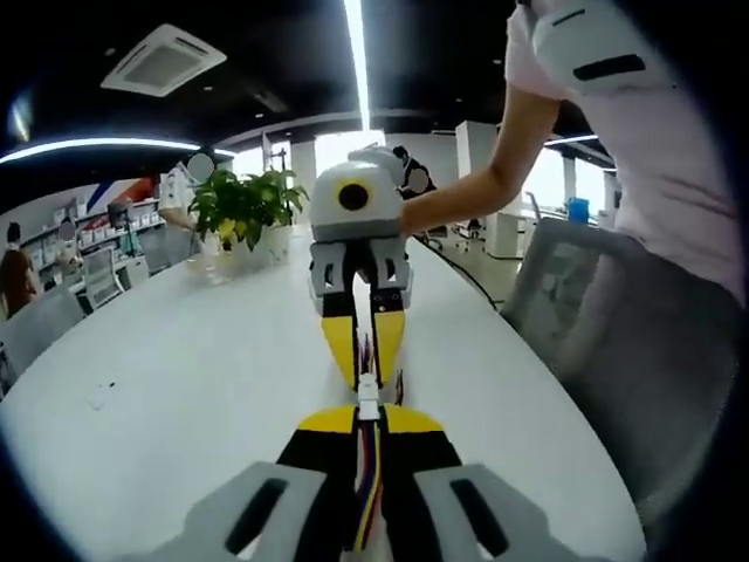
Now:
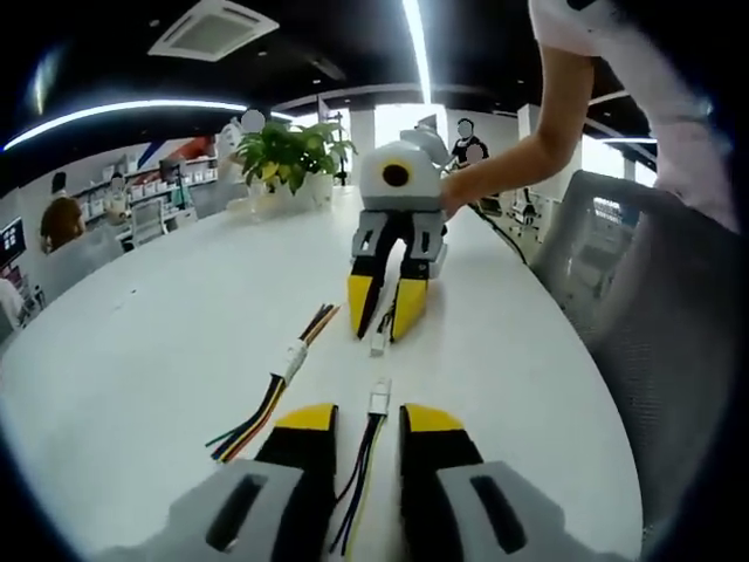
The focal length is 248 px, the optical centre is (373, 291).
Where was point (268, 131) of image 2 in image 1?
[221, 183]
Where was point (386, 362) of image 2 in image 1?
hidden
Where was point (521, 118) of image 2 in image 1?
[459, 136]
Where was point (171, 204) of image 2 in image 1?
[120, 251]
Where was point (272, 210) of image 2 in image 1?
[231, 268]
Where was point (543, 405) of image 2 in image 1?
[541, 449]
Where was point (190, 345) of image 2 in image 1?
[211, 460]
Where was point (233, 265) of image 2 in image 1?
[211, 347]
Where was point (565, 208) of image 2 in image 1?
[532, 255]
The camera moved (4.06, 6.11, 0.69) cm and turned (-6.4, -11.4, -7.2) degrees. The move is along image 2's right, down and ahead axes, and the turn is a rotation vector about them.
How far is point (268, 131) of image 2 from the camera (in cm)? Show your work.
In image 1: (221, 183)
Lens distortion: too large to triangulate
Depth by eye ≈ 58.8 cm
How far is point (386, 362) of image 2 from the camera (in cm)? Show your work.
In image 1: hidden, so can't triangulate
Depth by eye ≈ 16.1 cm
